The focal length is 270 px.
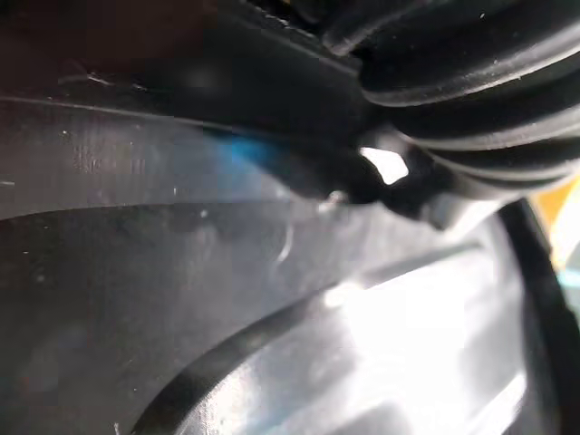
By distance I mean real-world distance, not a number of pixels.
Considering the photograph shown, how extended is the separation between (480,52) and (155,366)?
96mm

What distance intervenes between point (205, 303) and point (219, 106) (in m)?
0.055

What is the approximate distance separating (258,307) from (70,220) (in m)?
0.054

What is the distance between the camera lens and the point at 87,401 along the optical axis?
2.58 inches

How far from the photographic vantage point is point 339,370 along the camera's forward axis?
9.8 centimetres

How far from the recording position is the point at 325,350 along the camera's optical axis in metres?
0.096

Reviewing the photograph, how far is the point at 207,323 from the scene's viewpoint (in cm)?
8.0

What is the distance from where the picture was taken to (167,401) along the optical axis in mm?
72

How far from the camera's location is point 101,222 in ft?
0.217

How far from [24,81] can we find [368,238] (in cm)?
10.6

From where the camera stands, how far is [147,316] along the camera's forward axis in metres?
0.072

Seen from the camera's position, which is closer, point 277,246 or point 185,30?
point 185,30

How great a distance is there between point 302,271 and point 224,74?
2.50 inches

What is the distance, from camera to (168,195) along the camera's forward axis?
0.073 meters

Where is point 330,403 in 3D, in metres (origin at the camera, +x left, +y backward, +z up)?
(-0.011, -0.094, -0.060)

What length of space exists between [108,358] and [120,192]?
4.1cm

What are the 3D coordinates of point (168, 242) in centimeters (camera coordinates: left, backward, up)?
(3.5, -7.4, -0.4)

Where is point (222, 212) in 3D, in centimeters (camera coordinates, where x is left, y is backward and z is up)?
(2.3, -8.1, 0.4)

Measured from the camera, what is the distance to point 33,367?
6.0 centimetres

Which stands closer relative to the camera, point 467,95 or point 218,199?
point 467,95
